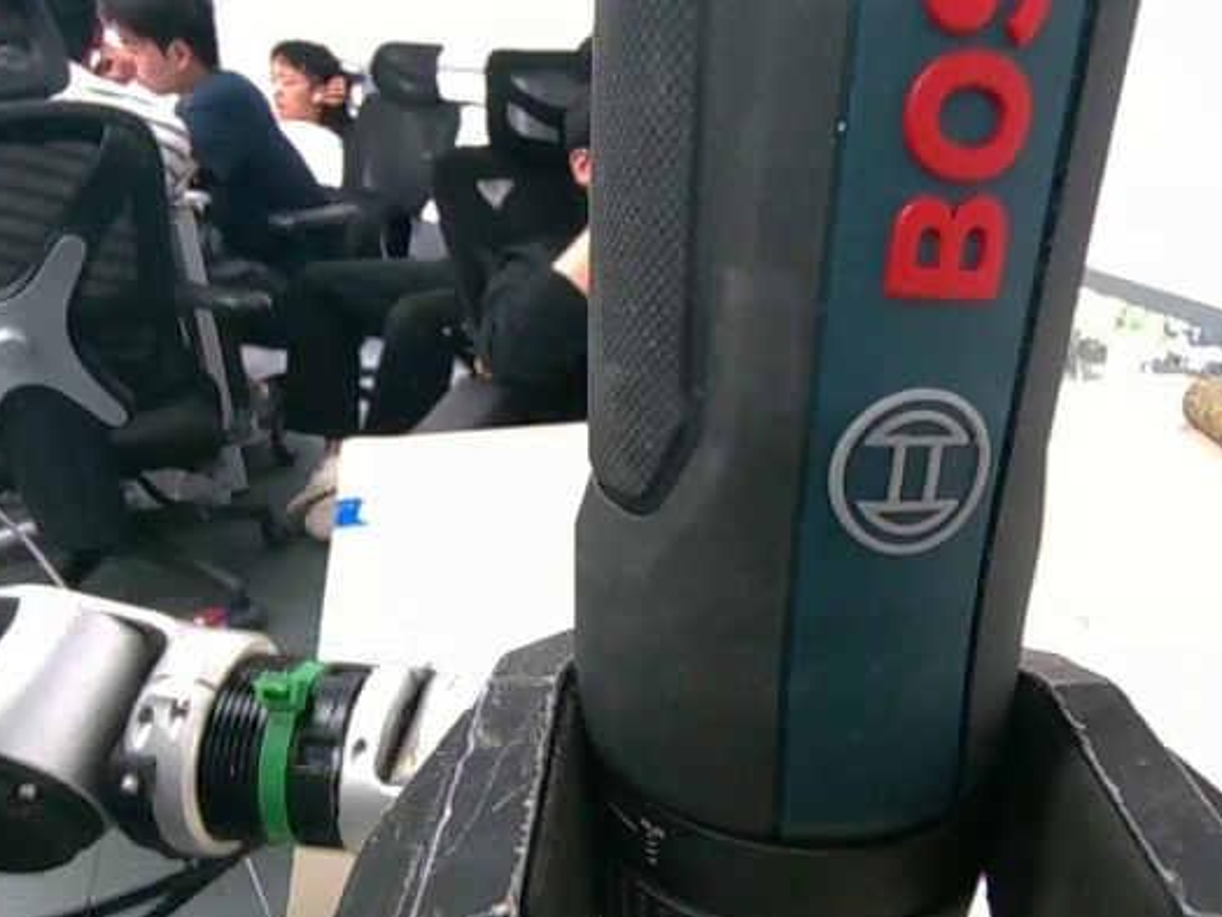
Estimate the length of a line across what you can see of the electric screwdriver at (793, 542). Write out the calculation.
Actual span ≈ 3.4 cm
Edges: (579, 535), (1036, 551)
Span in pixels = sqrt((1036 - 579)^2 + (551 - 535)^2) = 457 px
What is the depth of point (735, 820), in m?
0.071
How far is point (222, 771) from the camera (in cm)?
23.7
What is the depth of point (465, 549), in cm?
52.0
